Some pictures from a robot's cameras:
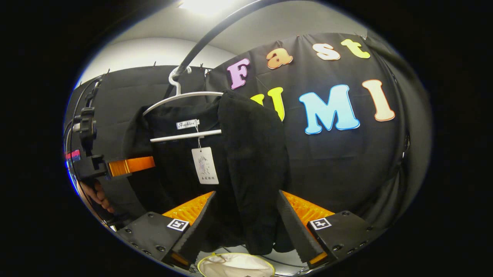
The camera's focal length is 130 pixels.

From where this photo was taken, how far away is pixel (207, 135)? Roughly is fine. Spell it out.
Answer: twenty-three centimetres
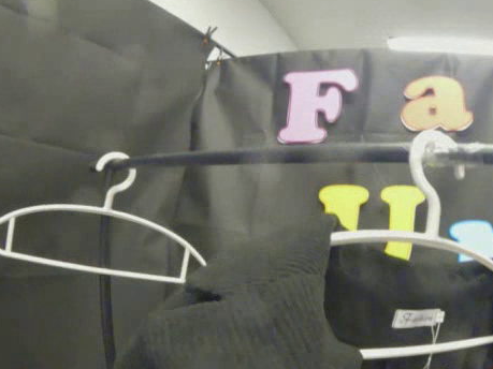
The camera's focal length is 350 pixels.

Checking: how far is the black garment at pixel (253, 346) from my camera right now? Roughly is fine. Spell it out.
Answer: ten centimetres
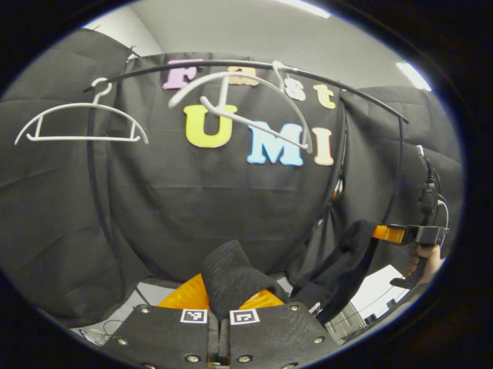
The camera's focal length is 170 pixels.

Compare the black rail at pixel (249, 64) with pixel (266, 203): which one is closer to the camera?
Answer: the black rail at pixel (249, 64)
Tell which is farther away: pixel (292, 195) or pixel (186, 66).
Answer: pixel (292, 195)
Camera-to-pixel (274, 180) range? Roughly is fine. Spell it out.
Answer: seventy-two centimetres
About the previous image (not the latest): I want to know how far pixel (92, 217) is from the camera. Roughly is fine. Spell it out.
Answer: ninety-eight centimetres
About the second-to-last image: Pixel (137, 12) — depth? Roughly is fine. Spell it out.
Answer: one hundred twenty centimetres
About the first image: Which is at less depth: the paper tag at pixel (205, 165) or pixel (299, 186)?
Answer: the paper tag at pixel (205, 165)
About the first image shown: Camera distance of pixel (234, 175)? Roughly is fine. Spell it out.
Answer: twenty centimetres
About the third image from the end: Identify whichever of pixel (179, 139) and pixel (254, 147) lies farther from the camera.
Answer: pixel (179, 139)
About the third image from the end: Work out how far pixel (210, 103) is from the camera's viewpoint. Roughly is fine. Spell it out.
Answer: twenty-five centimetres
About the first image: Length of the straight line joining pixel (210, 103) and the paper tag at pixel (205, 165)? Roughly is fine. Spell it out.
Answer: fifteen centimetres
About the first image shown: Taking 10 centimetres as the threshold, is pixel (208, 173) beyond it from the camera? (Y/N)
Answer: Y
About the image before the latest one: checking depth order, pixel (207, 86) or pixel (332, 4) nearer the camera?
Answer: pixel (207, 86)
